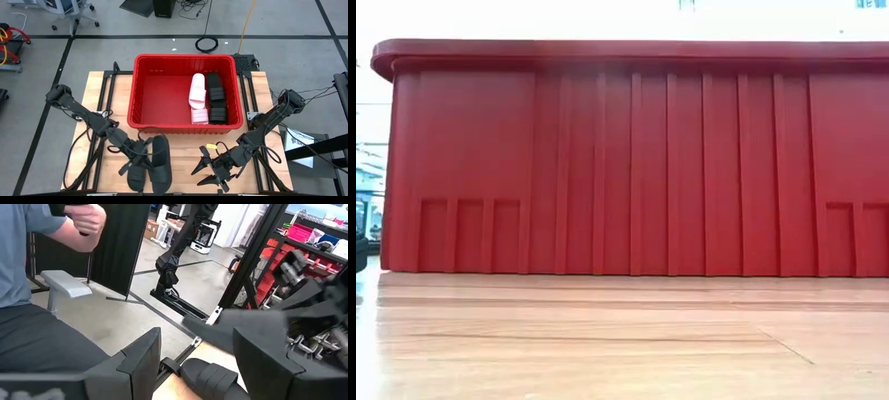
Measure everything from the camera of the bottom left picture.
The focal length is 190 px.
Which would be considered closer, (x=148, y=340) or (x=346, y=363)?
(x=148, y=340)

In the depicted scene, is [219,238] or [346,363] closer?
[346,363]

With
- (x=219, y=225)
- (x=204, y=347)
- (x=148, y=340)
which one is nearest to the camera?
(x=148, y=340)

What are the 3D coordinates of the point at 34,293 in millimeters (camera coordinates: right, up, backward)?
(-1366, 81, -1882)

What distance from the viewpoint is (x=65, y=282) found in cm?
82.6

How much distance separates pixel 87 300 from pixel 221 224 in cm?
467.3

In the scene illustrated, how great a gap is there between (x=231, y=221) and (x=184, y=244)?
5401 mm

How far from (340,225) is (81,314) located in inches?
169.38

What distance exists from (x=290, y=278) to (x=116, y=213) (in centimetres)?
189.9

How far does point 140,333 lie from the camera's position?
1.822 meters

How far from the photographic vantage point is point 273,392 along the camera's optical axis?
6.8 centimetres

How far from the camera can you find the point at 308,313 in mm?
245

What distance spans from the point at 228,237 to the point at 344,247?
13.585 ft

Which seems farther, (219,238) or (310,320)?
(219,238)

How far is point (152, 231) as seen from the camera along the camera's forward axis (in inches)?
183.16

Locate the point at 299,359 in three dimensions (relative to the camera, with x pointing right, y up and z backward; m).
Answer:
(0.045, -0.021, -0.067)

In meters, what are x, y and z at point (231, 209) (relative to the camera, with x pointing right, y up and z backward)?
(1.591, 2.559, -5.243)

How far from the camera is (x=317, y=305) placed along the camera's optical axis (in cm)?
25.0

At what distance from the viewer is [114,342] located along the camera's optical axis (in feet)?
5.328

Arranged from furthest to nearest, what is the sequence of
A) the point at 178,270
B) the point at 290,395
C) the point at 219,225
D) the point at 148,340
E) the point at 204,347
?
the point at 219,225, the point at 178,270, the point at 204,347, the point at 148,340, the point at 290,395

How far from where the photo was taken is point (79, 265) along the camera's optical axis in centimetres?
214.4

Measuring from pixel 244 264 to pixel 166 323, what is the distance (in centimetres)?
161.5

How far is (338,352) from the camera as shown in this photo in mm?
234
